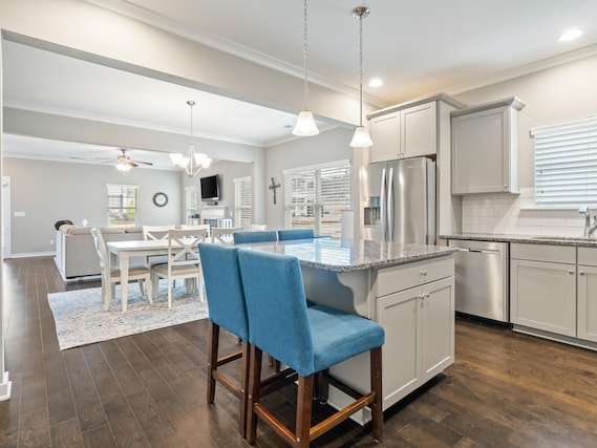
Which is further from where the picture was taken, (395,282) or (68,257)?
(68,257)

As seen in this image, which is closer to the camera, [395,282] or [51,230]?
[395,282]

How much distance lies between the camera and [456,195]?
3.75 m

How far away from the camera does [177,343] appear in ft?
9.51

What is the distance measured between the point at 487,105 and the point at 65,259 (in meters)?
6.60

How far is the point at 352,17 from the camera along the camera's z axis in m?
2.56

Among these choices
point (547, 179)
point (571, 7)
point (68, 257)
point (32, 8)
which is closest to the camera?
point (32, 8)

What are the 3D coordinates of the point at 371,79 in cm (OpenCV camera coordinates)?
(85, -166, 368)

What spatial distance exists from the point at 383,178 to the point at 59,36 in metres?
3.09

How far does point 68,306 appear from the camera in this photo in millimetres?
4028

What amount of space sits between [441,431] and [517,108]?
3198mm

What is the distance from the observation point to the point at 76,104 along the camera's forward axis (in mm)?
4369

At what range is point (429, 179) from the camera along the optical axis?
3.46 m

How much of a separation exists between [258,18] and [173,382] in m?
2.79

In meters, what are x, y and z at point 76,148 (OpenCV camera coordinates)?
(-4.99, -1.70, 7.31)

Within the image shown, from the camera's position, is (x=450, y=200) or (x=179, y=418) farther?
(x=450, y=200)

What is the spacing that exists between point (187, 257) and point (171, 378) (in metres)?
2.34

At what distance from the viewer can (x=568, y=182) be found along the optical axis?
313 cm

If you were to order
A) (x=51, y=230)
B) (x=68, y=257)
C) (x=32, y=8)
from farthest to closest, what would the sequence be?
1. (x=51, y=230)
2. (x=68, y=257)
3. (x=32, y=8)

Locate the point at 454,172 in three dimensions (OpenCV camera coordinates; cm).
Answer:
(176, -58, 360)

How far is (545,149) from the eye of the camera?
3.25m

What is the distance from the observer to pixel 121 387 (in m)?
2.16

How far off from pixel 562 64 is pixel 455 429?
3499mm
